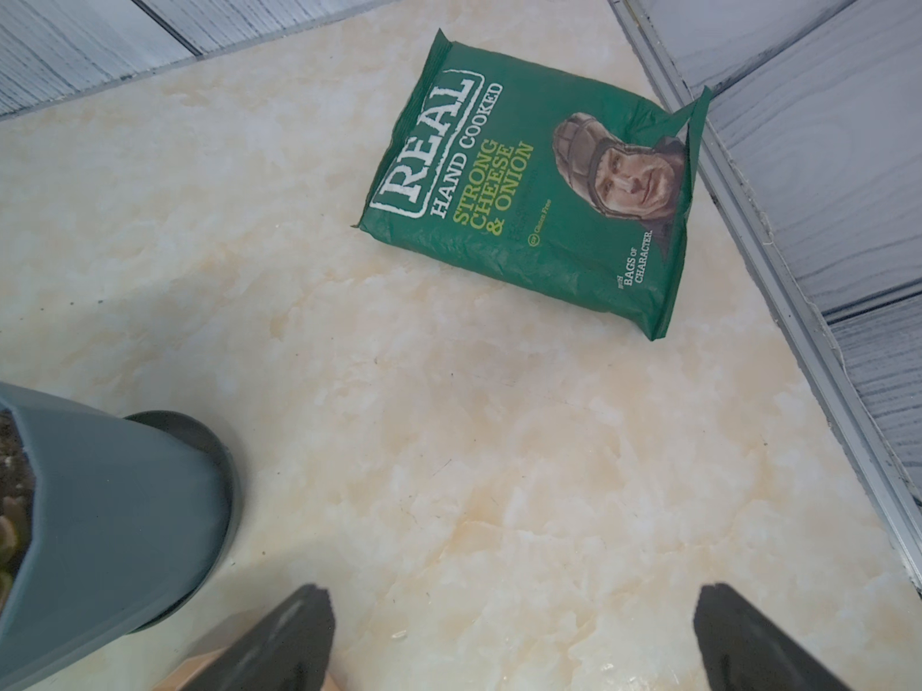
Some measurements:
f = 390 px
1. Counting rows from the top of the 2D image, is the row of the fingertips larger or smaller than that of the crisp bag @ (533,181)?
larger
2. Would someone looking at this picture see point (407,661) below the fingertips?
yes
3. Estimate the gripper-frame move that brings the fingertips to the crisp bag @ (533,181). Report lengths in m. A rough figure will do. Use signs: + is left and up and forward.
[-0.01, +0.07, +0.25]
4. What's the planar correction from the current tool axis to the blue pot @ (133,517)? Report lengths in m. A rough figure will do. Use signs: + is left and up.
[+0.18, -0.06]
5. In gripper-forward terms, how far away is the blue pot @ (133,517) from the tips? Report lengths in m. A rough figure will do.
0.07
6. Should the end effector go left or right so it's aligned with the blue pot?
left
